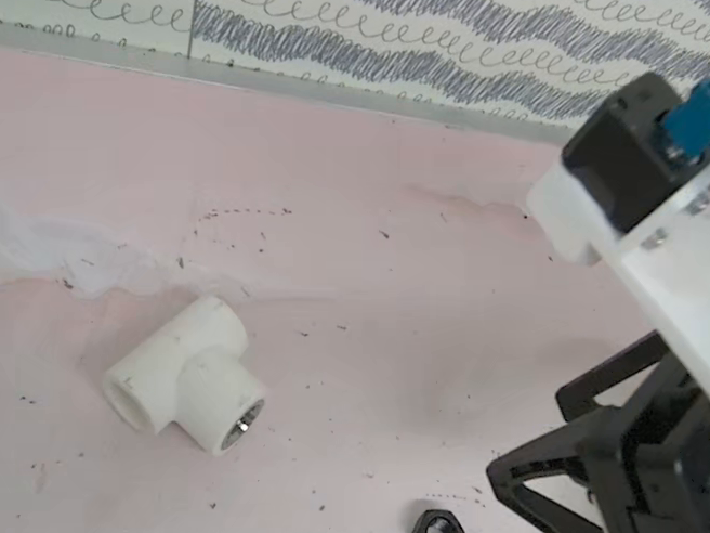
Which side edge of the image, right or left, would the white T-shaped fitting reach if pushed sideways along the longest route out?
right

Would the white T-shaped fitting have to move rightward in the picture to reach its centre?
yes

